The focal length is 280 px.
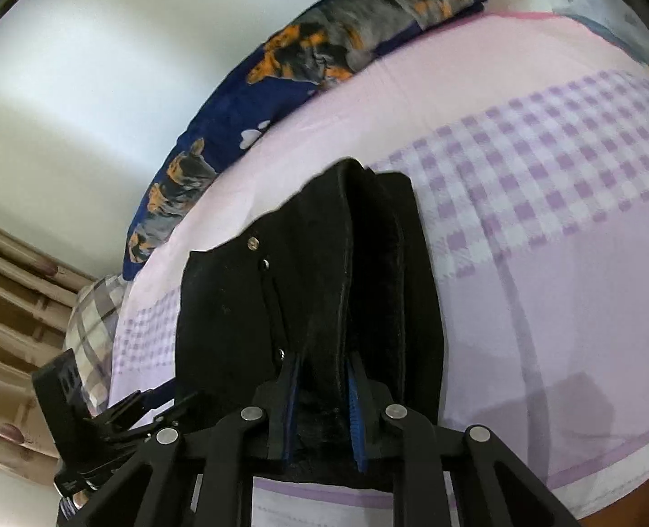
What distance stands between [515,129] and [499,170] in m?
0.05

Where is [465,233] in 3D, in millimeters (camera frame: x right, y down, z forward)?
(89, -21, 161)

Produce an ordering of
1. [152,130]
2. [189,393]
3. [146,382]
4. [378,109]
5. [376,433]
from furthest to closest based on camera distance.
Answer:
[152,130]
[146,382]
[378,109]
[189,393]
[376,433]

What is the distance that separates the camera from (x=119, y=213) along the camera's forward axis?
27.57 inches

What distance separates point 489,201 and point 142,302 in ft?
2.11

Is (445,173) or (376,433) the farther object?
(445,173)

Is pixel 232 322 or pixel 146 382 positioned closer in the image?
pixel 232 322

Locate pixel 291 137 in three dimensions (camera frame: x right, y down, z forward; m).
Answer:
(-0.047, -0.189, 0.382)

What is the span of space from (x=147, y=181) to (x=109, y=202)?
17.9 cm

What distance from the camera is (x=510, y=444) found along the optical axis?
9.3 centimetres

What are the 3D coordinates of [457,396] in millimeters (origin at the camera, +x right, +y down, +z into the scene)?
(71, 69, 124)

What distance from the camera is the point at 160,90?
1.429 ft

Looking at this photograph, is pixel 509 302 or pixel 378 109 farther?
pixel 378 109

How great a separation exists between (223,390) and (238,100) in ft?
1.37

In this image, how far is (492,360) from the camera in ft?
0.39

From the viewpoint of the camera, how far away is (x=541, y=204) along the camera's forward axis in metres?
0.13

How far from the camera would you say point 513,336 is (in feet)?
0.39

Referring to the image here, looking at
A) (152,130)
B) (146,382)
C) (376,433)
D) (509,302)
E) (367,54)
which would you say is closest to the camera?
(376,433)

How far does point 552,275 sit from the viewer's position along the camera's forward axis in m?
0.11

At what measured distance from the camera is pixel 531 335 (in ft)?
0.36

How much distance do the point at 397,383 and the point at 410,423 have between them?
53 mm

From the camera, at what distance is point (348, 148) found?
28.6 cm

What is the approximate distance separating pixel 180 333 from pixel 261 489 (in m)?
0.17
